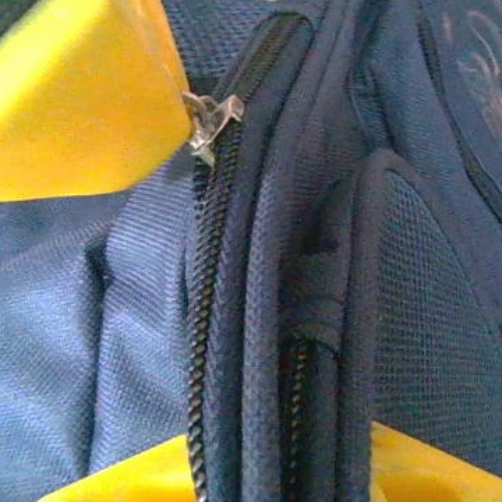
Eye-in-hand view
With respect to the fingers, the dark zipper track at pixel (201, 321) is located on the left.
